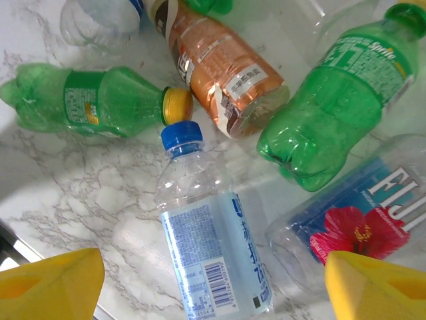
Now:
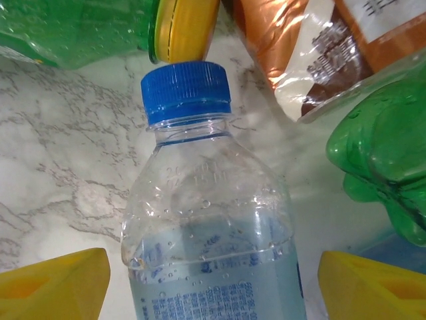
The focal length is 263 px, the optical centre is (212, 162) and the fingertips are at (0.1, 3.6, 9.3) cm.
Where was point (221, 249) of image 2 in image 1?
[195, 193]
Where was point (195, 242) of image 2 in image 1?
[185, 193]
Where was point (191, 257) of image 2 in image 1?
[183, 198]
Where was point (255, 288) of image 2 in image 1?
[210, 207]
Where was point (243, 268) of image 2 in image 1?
[204, 199]
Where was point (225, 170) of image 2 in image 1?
[197, 163]
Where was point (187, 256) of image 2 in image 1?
[181, 198]
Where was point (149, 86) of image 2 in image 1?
[164, 135]
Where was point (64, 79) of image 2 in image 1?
[130, 143]
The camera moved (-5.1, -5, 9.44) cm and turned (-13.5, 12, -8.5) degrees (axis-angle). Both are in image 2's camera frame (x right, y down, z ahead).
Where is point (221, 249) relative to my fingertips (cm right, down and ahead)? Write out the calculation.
Same point in image 1: (195, 193)
Lens distortion: small
Corrected for the turn = (195, 193) rotated by (13.5, -12, 8.5) degrees = (138, 124)
Shift in y = 124 - 249 = -125 px
Pixels from centre = 124 - 162 = -38 px
Depth = (focal length * move down - pixels from centre * move ahead) / shift = (263 * (-5) - (-38) * 9.44) / (-125) = (-1315 - (-358.72)) / (-125) = -956.28 / (-125) = 7.7 cm
Right of the camera = (x - centre x) * depth / focal length = (221 - 212) * 7.7 / 263 = 0.3 cm
Down from the camera = (y - centre y) * depth / focal length = (249 - 162) * 7.7 / 263 = 2.5 cm
From the fingertips = (right, down, depth) - fingertips = (0.3, 2.5, 7.7) - (0.1, 3.6, 9.3) = (0.2, -1.1, -1.6) cm
Between the fingers? maybe
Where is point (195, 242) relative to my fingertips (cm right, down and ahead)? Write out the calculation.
Same point in image 1: (185, 193)
Lens distortion: small
Corrected for the turn = (185, 193) rotated by (13.5, -12, 8.5) degrees = (127, 122)
Shift in y = 122 - 242 = -120 px
Pixels from centre = 122 - 162 = -40 px
Depth = (focal length * move down - pixels from centre * move ahead) / shift = (263 * (-5) - (-40) * 9.44) / (-120) = (-1315 - (-377.6)) / (-120) = -937.4 / (-120) = 7.8 cm
Right of the camera = (x - centre x) * depth / focal length = (195 - 212) * 7.8 / 263 = -0.5 cm
Down from the camera = (y - centre y) * depth / focal length = (242 - 162) * 7.8 / 263 = 2.4 cm
From the fingertips = (right, down, depth) - fingertips = (-0.5, 2.4, 7.8) - (0.1, 3.6, 9.3) = (-0.6, -1.2, -1.5) cm
Between the fingers? maybe
